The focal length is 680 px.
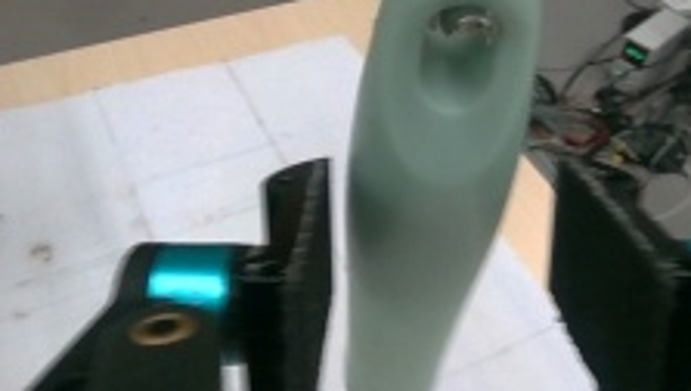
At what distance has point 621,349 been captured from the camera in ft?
0.282

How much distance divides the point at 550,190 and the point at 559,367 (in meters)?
0.169

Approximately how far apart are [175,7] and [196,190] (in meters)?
1.465

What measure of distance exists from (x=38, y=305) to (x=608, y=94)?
1.478m

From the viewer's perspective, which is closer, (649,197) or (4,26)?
(649,197)

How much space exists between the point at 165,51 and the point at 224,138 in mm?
163

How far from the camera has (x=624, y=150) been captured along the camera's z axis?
1522 mm

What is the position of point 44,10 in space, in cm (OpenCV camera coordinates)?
(-81.3, -50.1, 185.2)

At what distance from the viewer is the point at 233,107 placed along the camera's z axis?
63.9cm

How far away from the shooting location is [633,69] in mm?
1623

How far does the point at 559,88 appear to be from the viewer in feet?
5.650

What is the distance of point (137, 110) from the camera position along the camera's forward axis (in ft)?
2.071

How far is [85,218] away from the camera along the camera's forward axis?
1.782 feet

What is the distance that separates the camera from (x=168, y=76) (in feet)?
2.181

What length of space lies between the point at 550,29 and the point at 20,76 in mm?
1580

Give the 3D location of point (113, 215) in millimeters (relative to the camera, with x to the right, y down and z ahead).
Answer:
(-185, 16, 546)

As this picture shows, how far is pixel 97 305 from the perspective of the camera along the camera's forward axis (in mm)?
489

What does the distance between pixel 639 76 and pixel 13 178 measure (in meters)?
1.494

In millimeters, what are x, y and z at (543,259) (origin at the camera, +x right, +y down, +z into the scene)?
(156, 50, 524)
